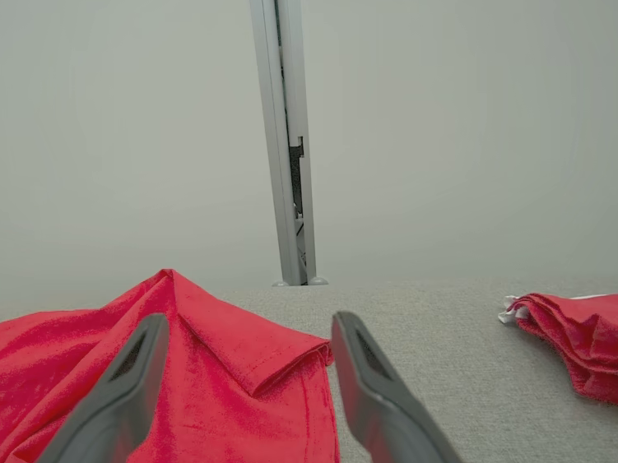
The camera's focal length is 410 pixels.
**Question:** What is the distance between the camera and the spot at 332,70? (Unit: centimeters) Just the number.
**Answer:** 67.0

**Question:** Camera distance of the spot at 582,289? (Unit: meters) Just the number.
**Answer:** 0.438

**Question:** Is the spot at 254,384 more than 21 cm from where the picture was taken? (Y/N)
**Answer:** Y.

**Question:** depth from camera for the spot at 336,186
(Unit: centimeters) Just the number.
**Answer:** 73.3

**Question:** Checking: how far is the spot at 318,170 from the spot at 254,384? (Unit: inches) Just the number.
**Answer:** 19.8

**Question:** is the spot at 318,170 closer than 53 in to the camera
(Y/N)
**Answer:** Y.

